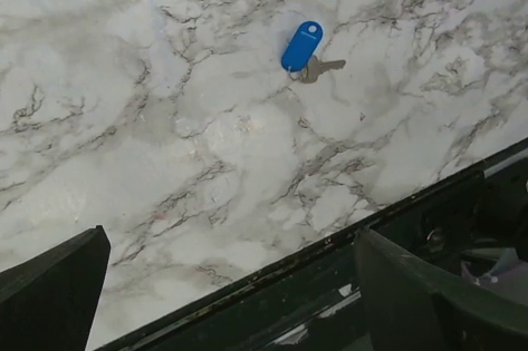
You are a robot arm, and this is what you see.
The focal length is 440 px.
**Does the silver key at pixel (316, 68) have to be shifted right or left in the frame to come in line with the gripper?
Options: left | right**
left

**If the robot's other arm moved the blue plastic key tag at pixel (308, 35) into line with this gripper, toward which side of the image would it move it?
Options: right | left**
left

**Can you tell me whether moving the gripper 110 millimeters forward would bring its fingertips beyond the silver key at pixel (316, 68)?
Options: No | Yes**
No

